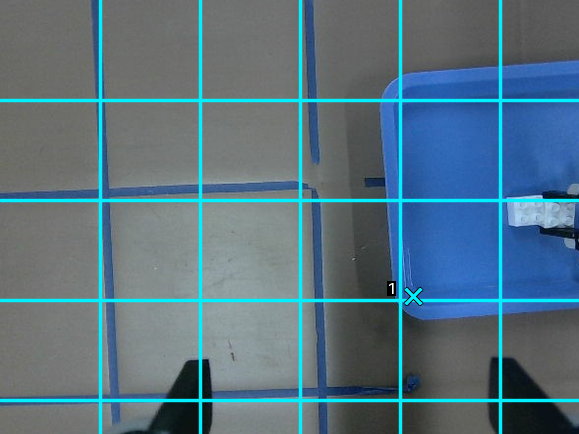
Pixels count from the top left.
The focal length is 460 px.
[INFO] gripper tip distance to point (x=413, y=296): 355 mm
